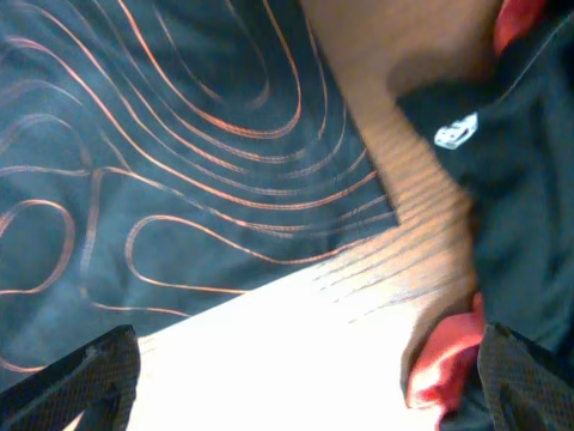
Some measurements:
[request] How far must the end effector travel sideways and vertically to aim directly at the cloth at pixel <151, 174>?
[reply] Left: 3.1 in, then up: 0.3 in.
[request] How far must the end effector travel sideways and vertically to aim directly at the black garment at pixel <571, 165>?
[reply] Right: 4.4 in, then up: 0.9 in.
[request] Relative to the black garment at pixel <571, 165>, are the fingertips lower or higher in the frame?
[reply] Lower.
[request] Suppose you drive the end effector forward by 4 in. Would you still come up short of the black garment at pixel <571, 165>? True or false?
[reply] False.
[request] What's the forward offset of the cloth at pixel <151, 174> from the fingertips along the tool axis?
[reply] 4.4 in.
